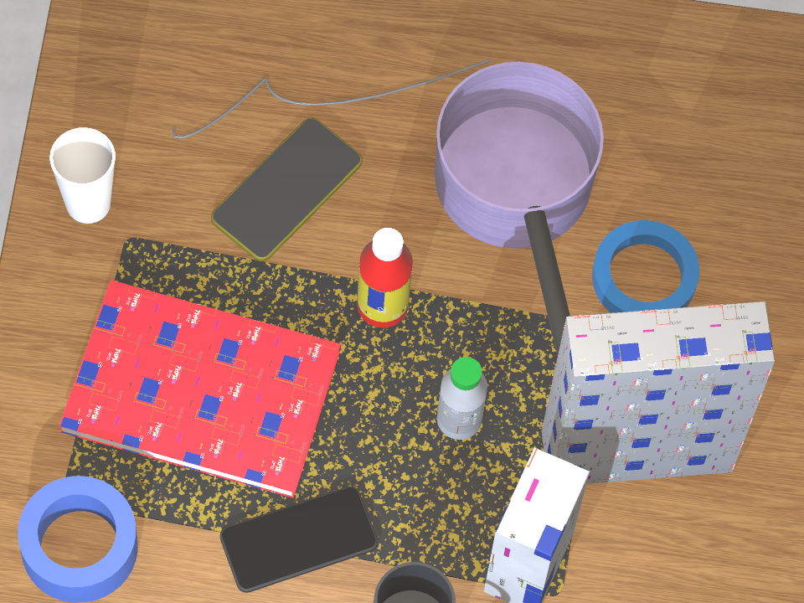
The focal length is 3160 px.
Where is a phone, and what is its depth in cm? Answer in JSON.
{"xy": [298, 538], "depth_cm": 311.5}
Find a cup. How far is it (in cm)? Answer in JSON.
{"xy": [84, 172], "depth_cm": 324.7}
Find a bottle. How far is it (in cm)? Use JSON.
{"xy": [461, 399], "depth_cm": 308.4}
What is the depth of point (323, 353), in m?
3.185
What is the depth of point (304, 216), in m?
3.255
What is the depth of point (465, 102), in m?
3.272
